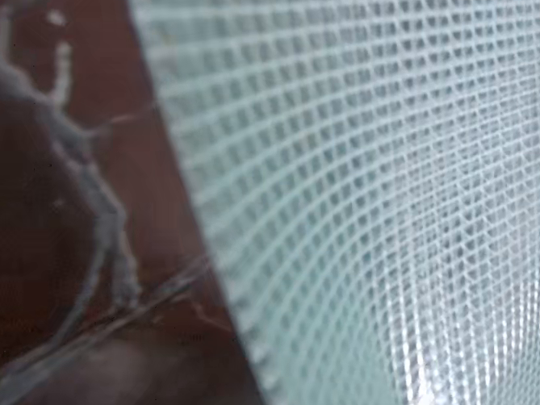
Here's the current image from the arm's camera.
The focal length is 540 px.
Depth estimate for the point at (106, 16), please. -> 7.8 centimeters
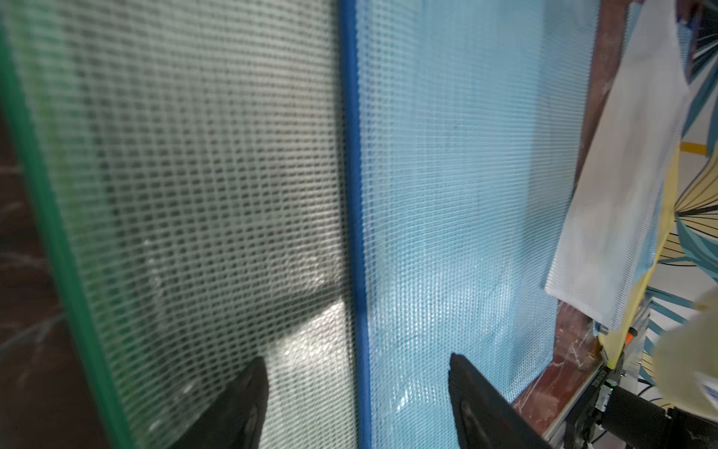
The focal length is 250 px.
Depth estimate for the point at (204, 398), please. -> 9.2 centimeters
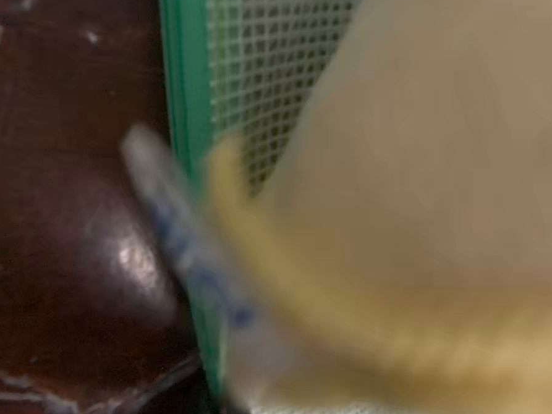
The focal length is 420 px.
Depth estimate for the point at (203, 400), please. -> 8.9 centimeters
